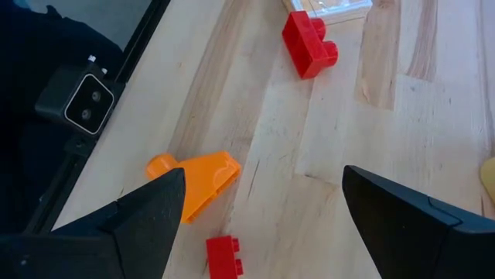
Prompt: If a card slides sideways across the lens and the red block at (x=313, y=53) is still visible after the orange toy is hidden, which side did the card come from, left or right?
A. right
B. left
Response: B

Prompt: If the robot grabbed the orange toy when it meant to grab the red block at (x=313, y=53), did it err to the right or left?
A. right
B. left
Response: B

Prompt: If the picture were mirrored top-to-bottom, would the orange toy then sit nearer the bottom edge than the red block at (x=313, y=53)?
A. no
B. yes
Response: A

